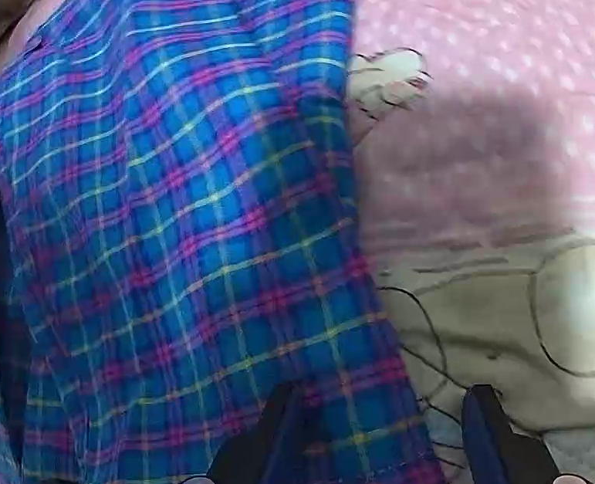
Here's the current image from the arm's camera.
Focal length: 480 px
the surface at (529, 317) distance from lens - 113 millimetres
camera range to the surface at (545, 297) - 113 millimetres
the surface at (451, 136) vs the surface at (586, 222) depth delta - 29 millimetres
